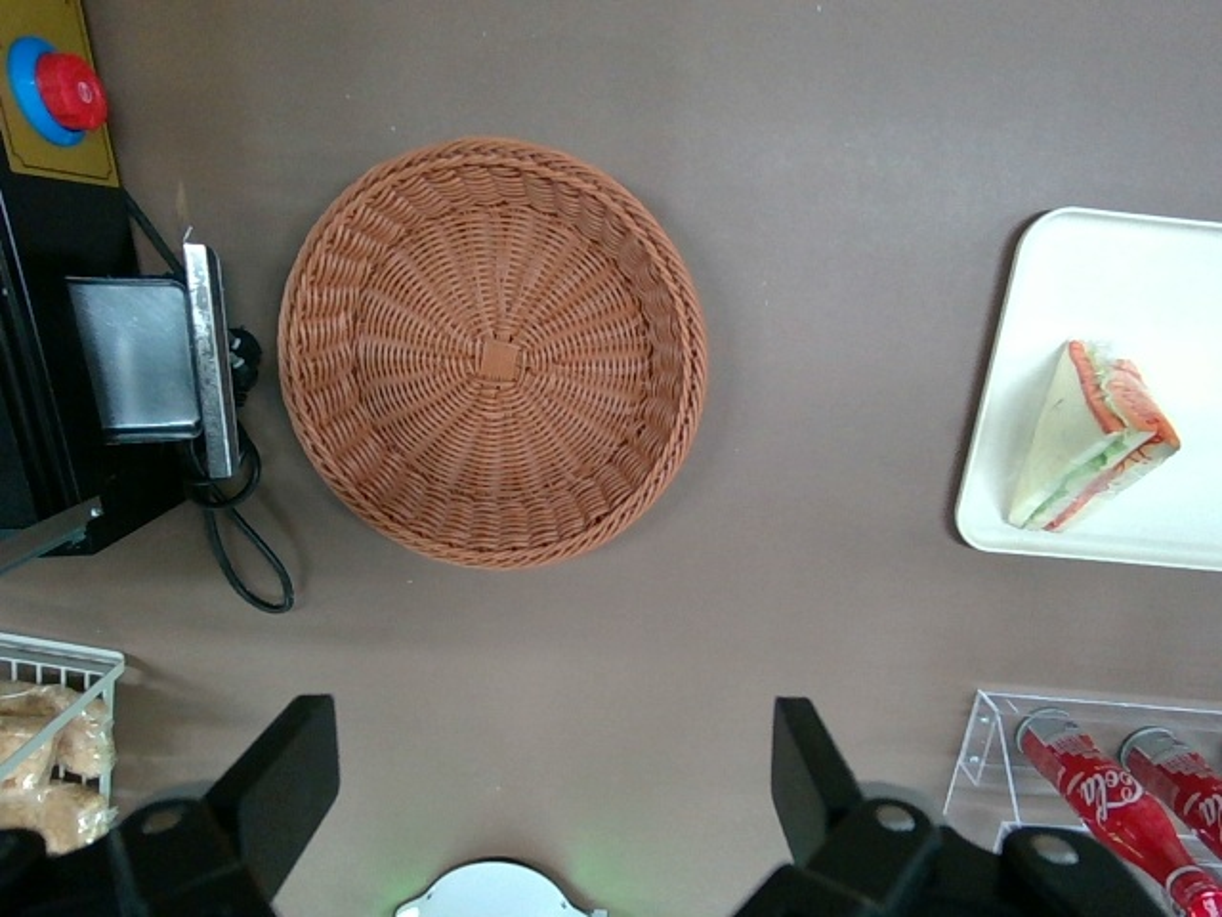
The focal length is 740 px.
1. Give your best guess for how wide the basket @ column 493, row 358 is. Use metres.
0.288 m
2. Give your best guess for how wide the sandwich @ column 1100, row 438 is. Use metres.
0.085 m
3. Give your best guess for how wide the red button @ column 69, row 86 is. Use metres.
0.034 m
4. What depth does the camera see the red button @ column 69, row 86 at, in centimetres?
43.9 cm
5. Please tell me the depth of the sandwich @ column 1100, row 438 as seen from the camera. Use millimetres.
482 mm
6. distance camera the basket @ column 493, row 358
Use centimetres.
54.1 cm
